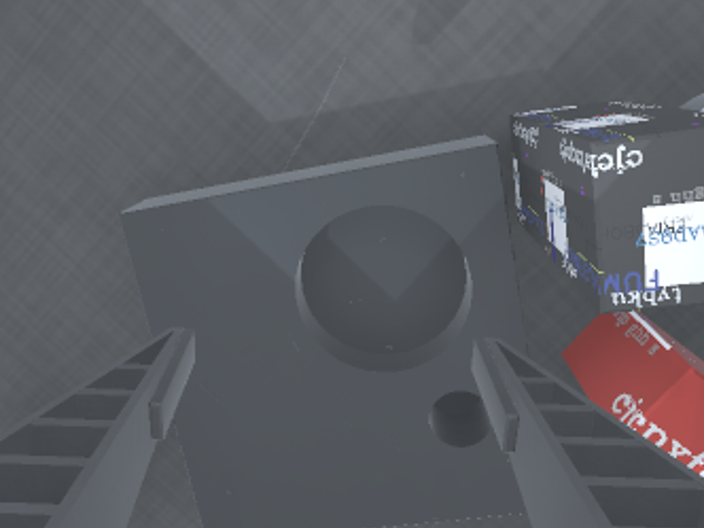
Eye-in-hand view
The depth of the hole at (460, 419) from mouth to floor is 0.020 meters.
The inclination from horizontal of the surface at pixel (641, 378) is 90 degrees.
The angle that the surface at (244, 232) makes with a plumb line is 90 degrees.
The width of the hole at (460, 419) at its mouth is 0.020 meters.
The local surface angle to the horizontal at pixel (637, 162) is 0 degrees.
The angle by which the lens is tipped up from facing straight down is 17 degrees.
